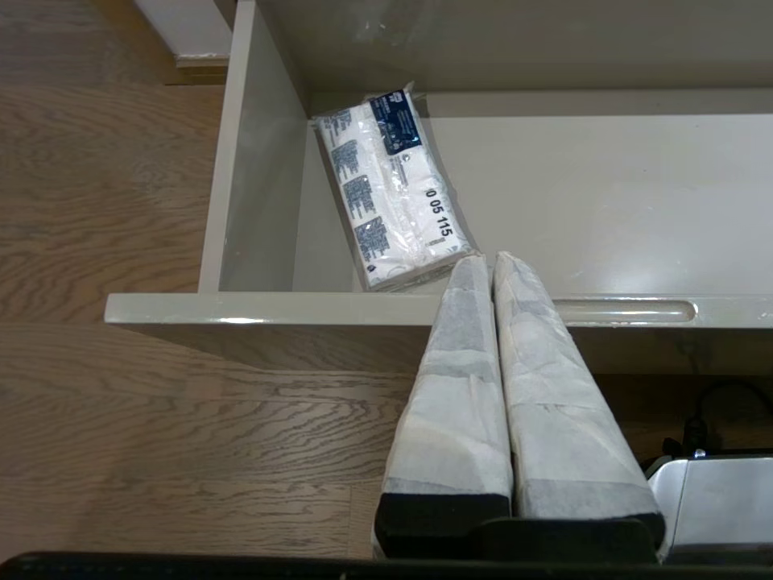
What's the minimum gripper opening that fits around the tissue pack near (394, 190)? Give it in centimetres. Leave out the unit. 10.5
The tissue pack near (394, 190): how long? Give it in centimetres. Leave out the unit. 19.5
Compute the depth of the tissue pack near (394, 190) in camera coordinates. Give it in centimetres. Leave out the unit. 50.7
